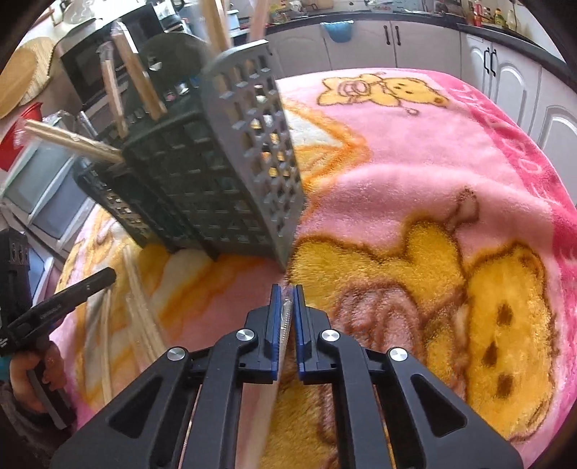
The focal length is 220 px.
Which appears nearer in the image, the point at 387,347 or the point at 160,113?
the point at 387,347

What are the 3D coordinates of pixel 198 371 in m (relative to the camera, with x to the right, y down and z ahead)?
(-0.031, 0.048, 0.064)

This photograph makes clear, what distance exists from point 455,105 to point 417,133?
135mm

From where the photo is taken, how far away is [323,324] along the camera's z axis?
0.297ft

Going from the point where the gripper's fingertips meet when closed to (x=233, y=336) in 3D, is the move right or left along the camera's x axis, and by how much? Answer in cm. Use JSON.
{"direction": "left", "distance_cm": 2.1}

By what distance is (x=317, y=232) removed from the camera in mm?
150

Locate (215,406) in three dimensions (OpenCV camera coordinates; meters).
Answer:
(-0.019, 0.046, 0.045)

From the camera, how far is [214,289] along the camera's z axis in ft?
0.487

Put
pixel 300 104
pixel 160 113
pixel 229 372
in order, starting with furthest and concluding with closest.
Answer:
1. pixel 300 104
2. pixel 160 113
3. pixel 229 372

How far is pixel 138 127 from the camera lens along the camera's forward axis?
0.424ft

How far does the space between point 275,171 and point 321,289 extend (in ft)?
0.239

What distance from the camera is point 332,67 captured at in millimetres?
1054

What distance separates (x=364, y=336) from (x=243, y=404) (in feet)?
0.258

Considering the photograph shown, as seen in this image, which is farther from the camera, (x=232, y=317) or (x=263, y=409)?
(x=232, y=317)

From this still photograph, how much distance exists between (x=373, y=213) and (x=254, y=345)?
115 millimetres

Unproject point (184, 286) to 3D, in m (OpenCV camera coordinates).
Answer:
(-0.080, 0.038, 0.157)

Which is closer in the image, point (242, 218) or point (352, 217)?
point (242, 218)

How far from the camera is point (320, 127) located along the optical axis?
0.762 ft

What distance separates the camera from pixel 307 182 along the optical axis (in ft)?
0.599

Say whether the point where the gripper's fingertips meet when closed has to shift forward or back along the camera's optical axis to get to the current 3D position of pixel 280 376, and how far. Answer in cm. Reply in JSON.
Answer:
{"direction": "back", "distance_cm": 2.5}

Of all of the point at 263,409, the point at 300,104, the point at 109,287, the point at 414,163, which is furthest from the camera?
the point at 300,104

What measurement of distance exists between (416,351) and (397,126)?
0.221 m

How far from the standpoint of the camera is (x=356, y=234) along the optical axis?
0.141m

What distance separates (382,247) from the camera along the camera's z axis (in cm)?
13.0

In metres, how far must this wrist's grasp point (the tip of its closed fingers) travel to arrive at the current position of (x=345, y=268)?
0.039

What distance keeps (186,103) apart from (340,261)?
145 mm

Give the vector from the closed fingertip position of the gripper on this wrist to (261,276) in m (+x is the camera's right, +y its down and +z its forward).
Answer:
(-0.018, -0.010, 0.015)
